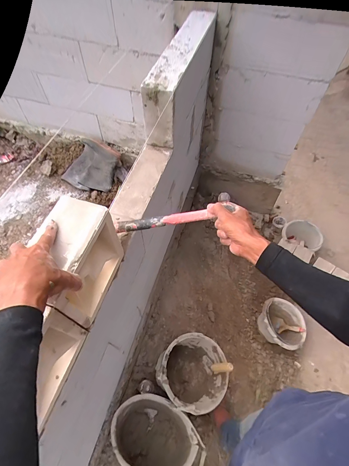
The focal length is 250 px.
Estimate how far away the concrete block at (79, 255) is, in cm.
51.4
